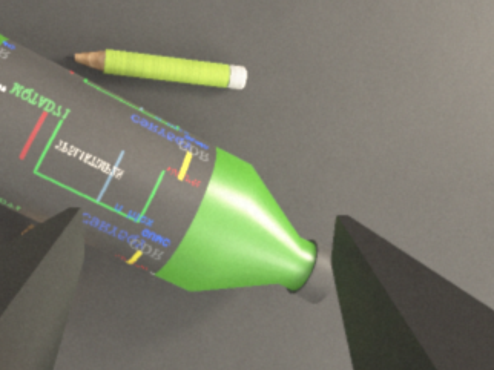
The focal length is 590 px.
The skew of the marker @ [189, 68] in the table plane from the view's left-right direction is 5°.
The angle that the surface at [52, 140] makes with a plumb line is 86°.
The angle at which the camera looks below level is 74°.
